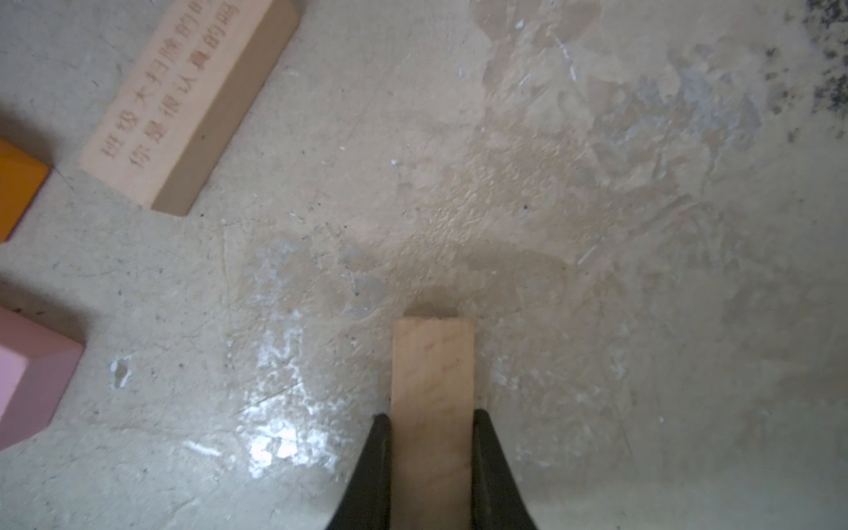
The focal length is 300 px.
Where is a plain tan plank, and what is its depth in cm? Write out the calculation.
Pixel: (434, 420)
Edges: (392, 423), (472, 424)
Apparent span = √((472 - 392)² + (424 - 423)²) = 80 px
Physical span ≈ 2.2 cm
Depth = focal length × physical span / apparent span = 300 × 2.2 / 80 = 8.2 cm
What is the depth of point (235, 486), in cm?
10.1
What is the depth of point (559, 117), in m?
0.110
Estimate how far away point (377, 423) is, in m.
0.088
